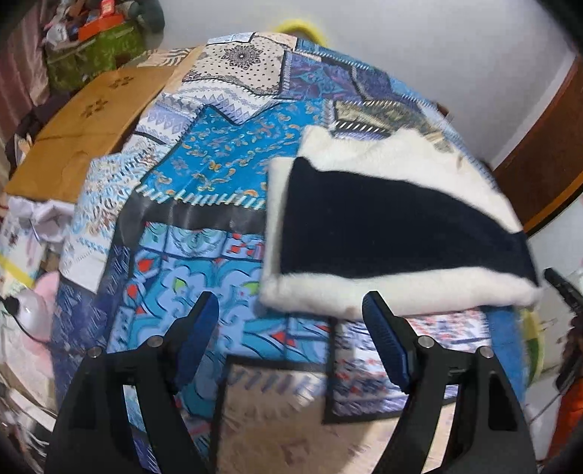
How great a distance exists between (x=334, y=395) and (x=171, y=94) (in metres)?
0.453

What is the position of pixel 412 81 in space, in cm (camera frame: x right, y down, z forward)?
(85.0, -108.1, 117.3)

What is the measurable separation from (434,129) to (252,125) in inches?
14.24

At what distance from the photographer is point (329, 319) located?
15.0 cm

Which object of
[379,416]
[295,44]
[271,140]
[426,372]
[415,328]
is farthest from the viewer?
[295,44]

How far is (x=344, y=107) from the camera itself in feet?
1.137

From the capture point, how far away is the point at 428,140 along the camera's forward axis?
0.319 m

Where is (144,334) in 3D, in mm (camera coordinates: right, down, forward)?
(-120, 81, 150)

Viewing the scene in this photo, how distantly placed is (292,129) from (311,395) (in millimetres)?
302

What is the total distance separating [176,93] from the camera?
358mm

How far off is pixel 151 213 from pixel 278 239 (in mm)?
145

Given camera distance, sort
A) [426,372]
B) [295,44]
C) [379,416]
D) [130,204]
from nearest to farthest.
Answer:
[426,372], [379,416], [130,204], [295,44]

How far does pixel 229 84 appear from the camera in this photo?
0.396 meters

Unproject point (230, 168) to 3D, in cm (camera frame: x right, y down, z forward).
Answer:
(-6.9, -7.8, 24.9)

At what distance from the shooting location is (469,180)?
0.271m

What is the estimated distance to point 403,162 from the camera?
24.6 cm

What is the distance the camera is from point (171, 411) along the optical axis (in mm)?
43

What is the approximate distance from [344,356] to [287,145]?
0.789ft

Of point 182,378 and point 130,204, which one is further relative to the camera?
point 130,204

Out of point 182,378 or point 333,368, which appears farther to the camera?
point 333,368

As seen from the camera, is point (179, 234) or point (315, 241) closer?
point (315, 241)

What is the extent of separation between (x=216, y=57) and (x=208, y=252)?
531mm

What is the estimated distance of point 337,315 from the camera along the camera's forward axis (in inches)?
5.53
